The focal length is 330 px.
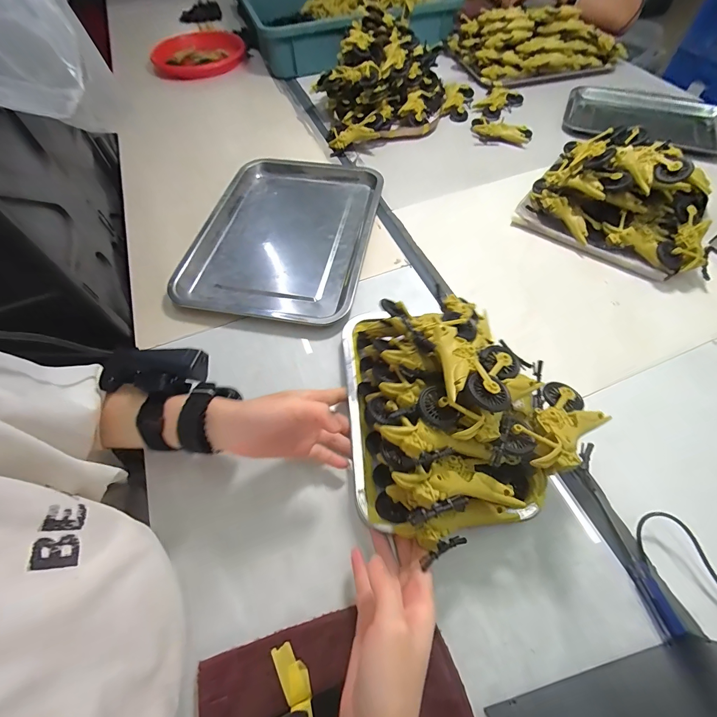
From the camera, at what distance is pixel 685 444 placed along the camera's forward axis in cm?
35.7

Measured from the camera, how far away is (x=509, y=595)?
0.957 feet

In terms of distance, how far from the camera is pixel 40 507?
19.7 cm

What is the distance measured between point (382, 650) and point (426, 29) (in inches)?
47.03

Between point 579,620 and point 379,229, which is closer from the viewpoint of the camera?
point 579,620

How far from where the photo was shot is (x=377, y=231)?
54.3 centimetres

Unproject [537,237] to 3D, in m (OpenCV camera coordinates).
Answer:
(0.275, -0.185, 0.506)

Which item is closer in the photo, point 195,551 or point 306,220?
point 195,551

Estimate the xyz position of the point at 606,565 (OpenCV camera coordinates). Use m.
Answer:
(0.230, 0.192, 0.306)

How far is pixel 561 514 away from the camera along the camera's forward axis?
0.324m

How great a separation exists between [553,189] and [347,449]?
0.483m

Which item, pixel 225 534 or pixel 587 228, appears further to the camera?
pixel 587 228

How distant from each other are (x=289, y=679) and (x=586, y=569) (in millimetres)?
274

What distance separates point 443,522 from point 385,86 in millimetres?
781

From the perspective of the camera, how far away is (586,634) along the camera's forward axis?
27.5cm

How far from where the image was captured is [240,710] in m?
0.252

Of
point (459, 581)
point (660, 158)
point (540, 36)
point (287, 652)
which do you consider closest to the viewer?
point (287, 652)

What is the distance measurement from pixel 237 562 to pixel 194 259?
0.412 metres

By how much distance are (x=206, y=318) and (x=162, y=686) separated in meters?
0.367

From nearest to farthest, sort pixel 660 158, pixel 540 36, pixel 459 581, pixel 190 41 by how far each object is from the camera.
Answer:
pixel 459 581 → pixel 660 158 → pixel 540 36 → pixel 190 41

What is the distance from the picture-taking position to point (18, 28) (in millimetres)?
271

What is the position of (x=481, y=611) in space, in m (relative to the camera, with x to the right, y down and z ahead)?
(0.107, 0.220, 0.288)

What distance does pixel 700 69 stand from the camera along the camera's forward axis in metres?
1.496
